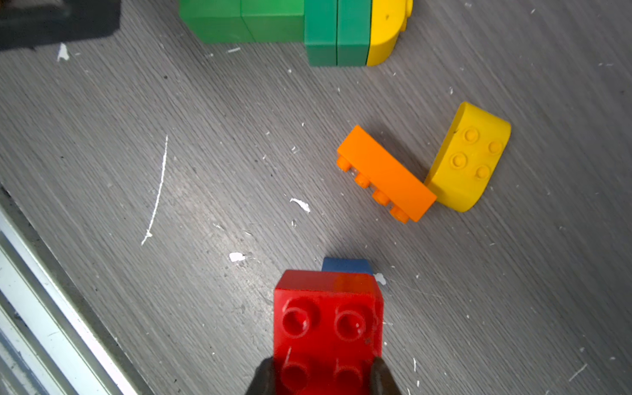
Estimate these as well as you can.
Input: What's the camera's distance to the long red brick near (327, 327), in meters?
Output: 0.081 meters.
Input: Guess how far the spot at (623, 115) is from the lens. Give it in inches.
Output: 7.2 inches.
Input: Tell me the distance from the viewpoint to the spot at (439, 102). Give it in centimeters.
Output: 19.4 centimeters.
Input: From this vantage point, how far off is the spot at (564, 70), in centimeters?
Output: 18.6 centimeters.
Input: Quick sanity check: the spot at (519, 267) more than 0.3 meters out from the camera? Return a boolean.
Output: False
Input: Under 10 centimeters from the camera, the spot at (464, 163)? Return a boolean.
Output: False
